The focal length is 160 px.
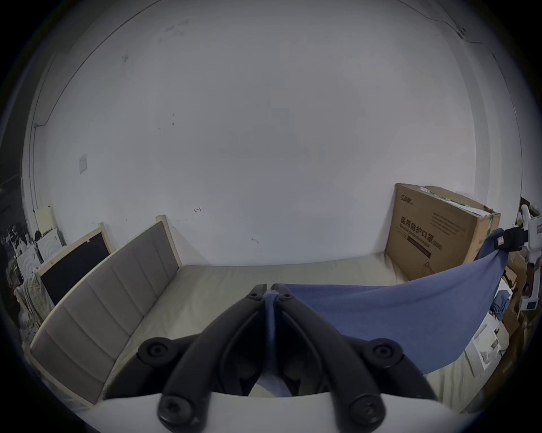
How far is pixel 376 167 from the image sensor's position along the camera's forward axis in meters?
0.793

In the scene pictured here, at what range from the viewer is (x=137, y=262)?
0.624 metres

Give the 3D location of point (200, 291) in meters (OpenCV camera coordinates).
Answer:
(-0.401, 0.417, 0.787)

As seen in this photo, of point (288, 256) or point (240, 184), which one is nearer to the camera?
point (240, 184)

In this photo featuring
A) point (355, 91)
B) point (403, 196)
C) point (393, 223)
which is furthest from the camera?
point (393, 223)

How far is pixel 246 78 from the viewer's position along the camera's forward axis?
65.1 centimetres

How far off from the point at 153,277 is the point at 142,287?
110 mm

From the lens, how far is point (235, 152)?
80.2cm

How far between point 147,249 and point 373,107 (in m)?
1.530

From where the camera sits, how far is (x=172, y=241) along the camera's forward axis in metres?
0.984

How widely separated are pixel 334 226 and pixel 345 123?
0.600 m

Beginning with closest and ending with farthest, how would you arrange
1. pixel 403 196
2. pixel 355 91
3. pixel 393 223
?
pixel 355 91 < pixel 403 196 < pixel 393 223

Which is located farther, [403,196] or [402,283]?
[403,196]

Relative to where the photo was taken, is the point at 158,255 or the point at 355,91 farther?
the point at 158,255

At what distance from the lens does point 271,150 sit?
79.5 centimetres

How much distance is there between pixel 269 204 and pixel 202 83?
833mm

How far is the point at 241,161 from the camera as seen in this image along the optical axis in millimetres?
816

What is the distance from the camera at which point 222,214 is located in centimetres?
92.1

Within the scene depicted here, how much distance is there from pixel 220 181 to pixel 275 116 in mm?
462

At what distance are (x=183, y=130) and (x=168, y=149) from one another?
15.5cm

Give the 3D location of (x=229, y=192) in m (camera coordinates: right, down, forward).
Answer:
(-0.233, -0.136, 0.877)

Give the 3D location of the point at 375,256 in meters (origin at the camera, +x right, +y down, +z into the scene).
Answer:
(0.719, 0.273, 0.938)

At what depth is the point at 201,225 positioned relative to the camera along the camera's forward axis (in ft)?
3.108
